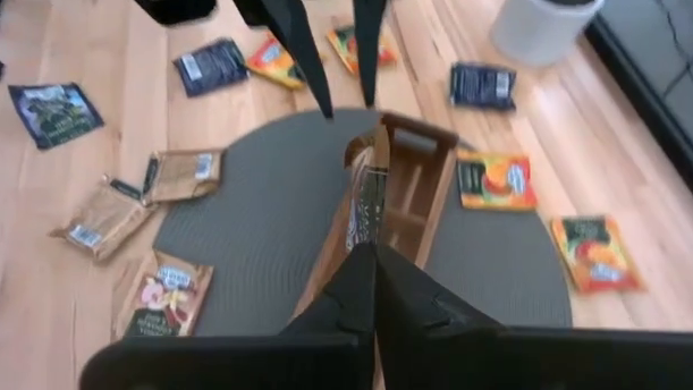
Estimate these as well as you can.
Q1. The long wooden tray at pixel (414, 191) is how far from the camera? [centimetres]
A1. 35.7cm

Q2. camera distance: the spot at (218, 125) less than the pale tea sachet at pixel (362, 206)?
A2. no

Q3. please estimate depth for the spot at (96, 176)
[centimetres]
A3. 35.3cm

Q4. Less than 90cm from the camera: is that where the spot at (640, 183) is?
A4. yes

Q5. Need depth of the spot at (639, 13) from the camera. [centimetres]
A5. 52.2cm

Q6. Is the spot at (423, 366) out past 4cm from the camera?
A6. yes

